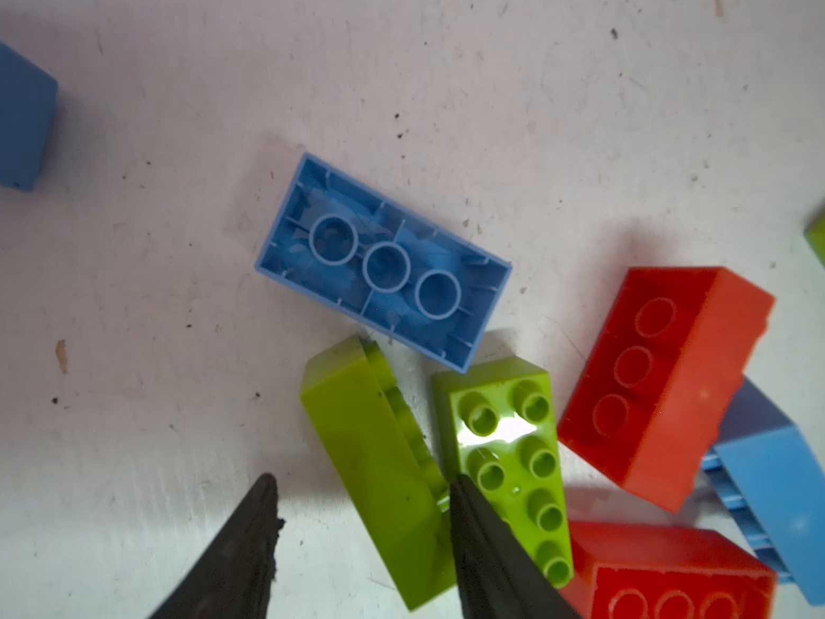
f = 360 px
(1) If crop_x is updated from the studs-up green neighbour's center x to the green brick seen at column 374, row 479's center x, does the crop move toward the left or right?
Solution: left
(2) If the studs-up green neighbour and the upturned blue brick seen at column 383, row 261 swapped places, which one would move rightward in the picture, the studs-up green neighbour or the upturned blue brick seen at column 383, row 261?
Solution: the upturned blue brick
